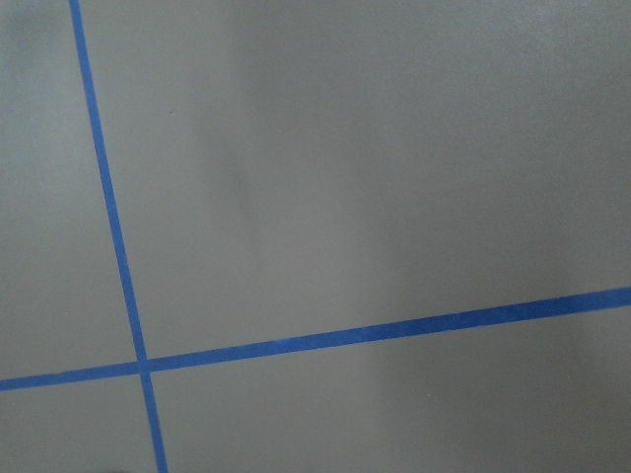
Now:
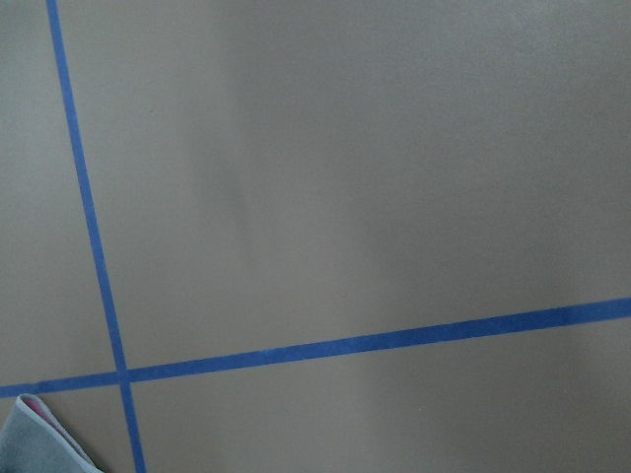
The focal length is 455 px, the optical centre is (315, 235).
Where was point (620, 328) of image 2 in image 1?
[621, 316]
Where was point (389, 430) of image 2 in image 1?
[400, 415]
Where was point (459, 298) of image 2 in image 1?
[467, 288]
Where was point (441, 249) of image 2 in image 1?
[449, 242]
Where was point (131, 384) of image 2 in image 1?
[151, 374]
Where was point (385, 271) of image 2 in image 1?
[396, 263]
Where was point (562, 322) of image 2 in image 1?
[565, 311]
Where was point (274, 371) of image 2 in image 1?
[289, 360]
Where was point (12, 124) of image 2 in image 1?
[37, 126]
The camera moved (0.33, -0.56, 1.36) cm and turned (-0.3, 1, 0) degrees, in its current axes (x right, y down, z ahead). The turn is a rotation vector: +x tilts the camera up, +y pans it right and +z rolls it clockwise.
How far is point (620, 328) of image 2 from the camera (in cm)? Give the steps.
Same point in image 1: (621, 316)
Lens distortion: small
Corrected for the turn = (621, 316) rotated by (0.3, -1, 0) degrees = (609, 313)
Parallax in y = 313 − 328 = -15 px
Pixels from centre = 313 − 235 = 78 px
Depth = (focal length × move down − pixels from centre × move ahead) / parallax = (455 × (-0.56) − 78 × 1.36) / (-15) = (-254.8 − 106.08) / (-15) = -360.88 / (-15) = 24.1 cm
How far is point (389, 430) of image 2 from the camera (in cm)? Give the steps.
Same point in image 1: (400, 415)
Lens distortion: small
Corrected for the turn = (400, 415) rotated by (0.3, -1, 0) degrees = (392, 412)
Parallax in y = 412 − 430 = -18 px
Pixels from centre = 412 − 235 = 177 px
Depth = (focal length × move down − pixels from centre × move ahead) / parallax = (455 × (-0.56) − 177 × 1.36) / (-18) = (-254.8 − 240.72) / (-18) = -495.52 / (-18) = 27.5 cm
